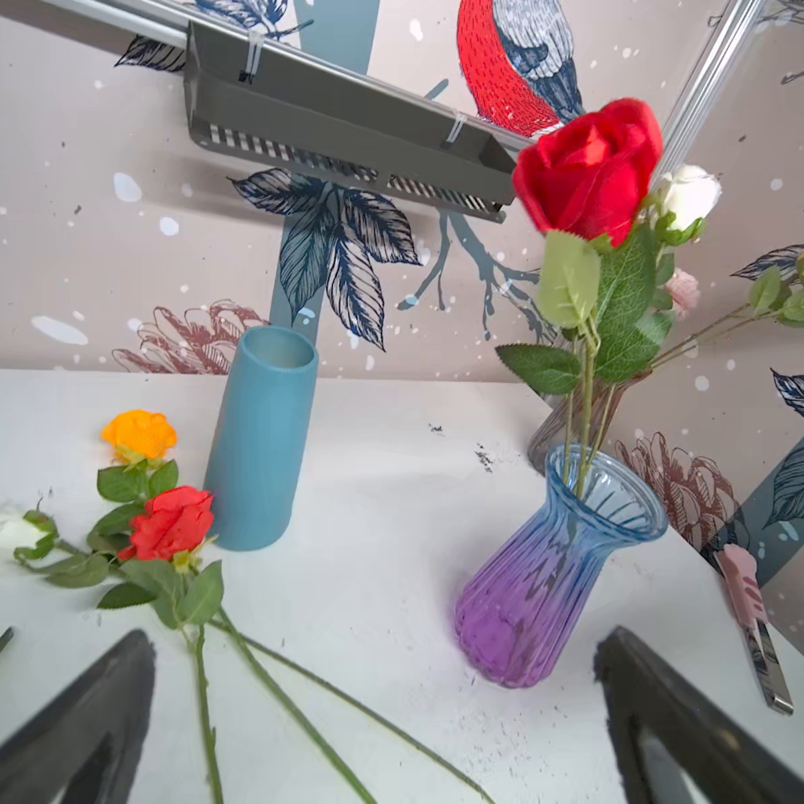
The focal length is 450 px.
Prompt: Would the thin green leaf stalk at (267, 679) survive a crop that discards everything to the left of the gripper?
[A] yes [B] no
Response: [B] no

Prompt: Gripper shoves the white rose at (692, 193) sideways, camera view: which way does it go, left or right?
[A] right [B] left
Response: [A] right

Prompt: Splitting the photo down the middle, which half would be wrong to throw away if the blue vase at (263, 423) is needed, right or left?
[A] left [B] right
Response: [A] left

Prompt: Using the usual image convention with the origin at the top-left corner, which has a greater row index: the white rose at (692, 193) or the thin green leaf stalk at (267, 679)?
[A] the thin green leaf stalk [B] the white rose
Response: [A] the thin green leaf stalk

Prompt: If the white rose at (692, 193) is towed to the left on screen, is it being pulled toward the thin green leaf stalk at (267, 679)?
[A] yes [B] no
Response: [A] yes

Prompt: Of the two upright gridlines in a rule-of-thirds overlay, which one, right or left, is more distant from the blue vase at (263, 423)?
[A] left [B] right
Response: [B] right

